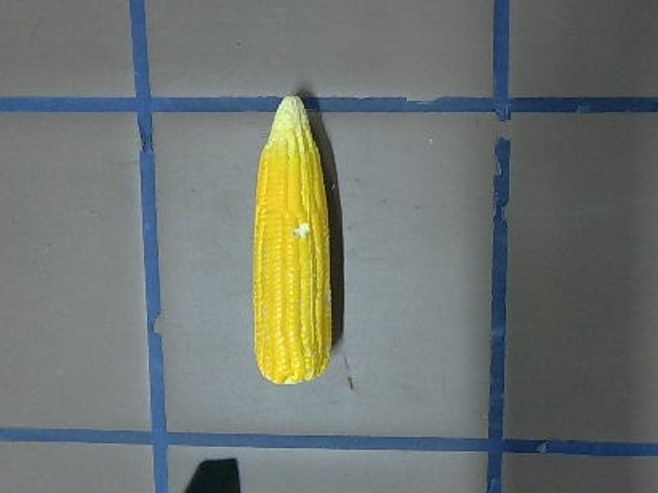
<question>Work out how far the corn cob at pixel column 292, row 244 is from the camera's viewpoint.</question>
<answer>477 millimetres</answer>
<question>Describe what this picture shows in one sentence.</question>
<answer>A yellow ear of corn lies on a flat grayish surface marked into a grid with strips of blue tape.</answer>
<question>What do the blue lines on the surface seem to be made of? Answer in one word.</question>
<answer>Tape</answer>
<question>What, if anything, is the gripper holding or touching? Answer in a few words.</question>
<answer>Nothing.</answer>
